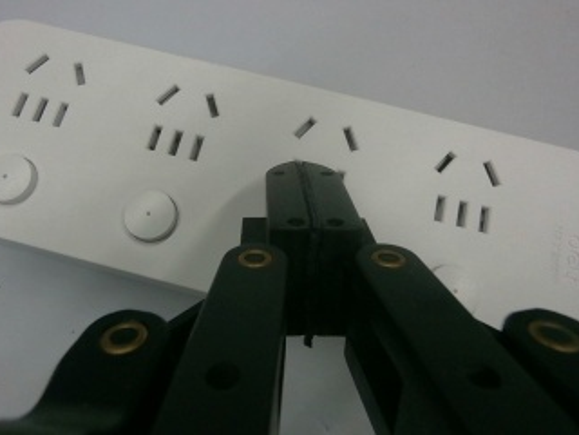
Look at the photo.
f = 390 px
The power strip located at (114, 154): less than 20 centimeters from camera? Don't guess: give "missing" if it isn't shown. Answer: Yes
